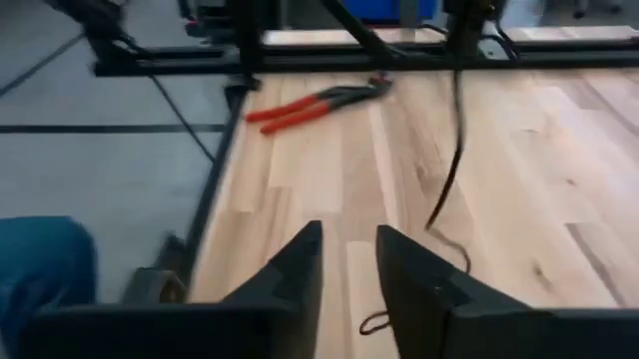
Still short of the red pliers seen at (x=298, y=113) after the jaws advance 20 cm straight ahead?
Yes.
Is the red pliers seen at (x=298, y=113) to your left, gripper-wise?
Yes.
